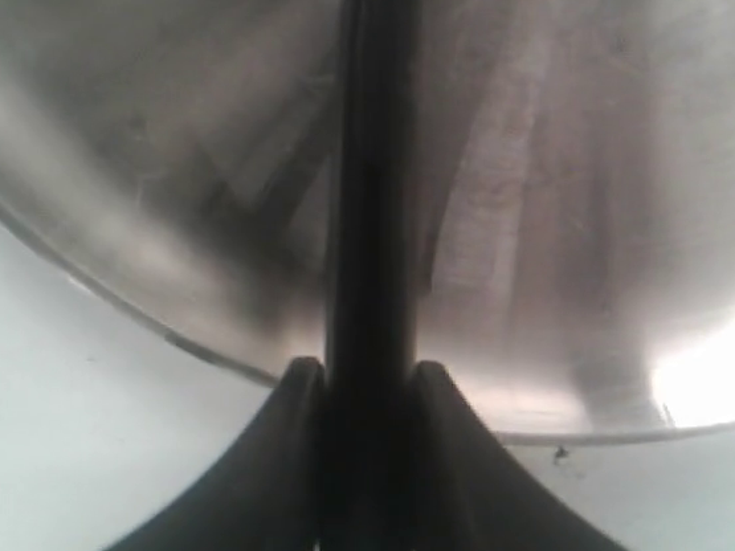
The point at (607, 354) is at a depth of 15 centimetres.
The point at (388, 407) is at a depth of 11 centimetres.
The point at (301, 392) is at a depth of 10 centimetres.
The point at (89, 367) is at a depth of 14 centimetres.
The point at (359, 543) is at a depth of 10 centimetres.
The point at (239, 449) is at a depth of 8 centimetres.
